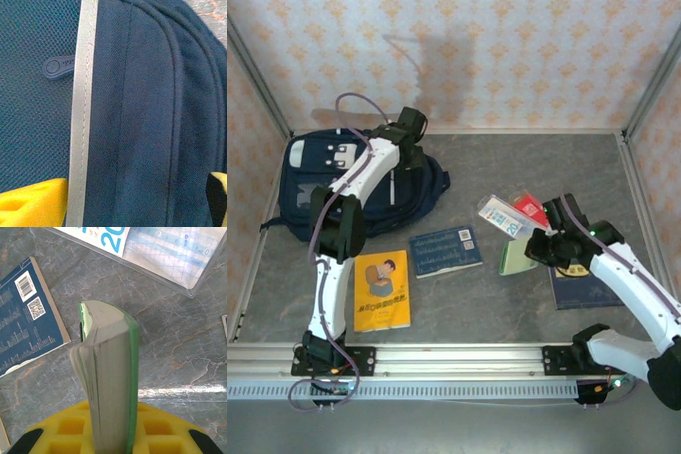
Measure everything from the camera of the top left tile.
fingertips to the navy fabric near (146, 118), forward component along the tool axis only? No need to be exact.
0.03 m
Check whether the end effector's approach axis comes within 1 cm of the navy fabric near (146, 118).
no
